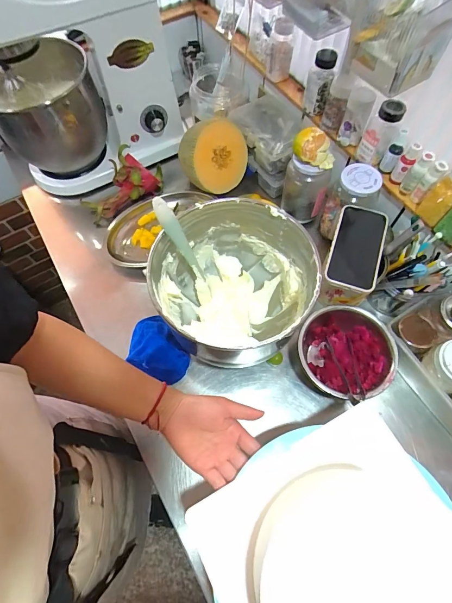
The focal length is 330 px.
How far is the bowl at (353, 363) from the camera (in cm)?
57.0
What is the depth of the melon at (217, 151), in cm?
72.6
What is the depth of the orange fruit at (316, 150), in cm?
59.6
